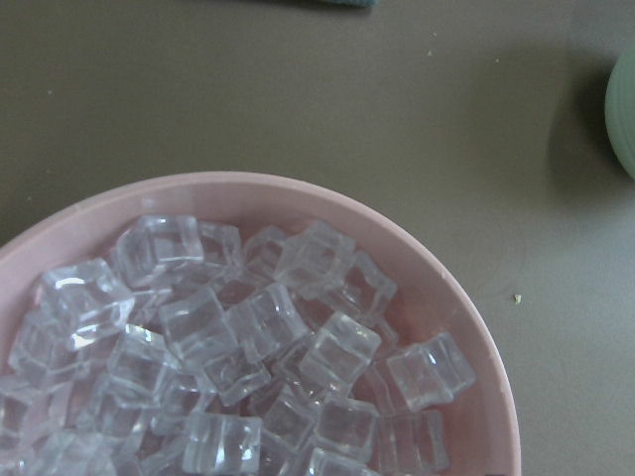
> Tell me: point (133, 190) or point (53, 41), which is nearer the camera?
Point (133, 190).
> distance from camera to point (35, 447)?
0.164m.
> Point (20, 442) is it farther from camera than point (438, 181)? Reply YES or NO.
NO.
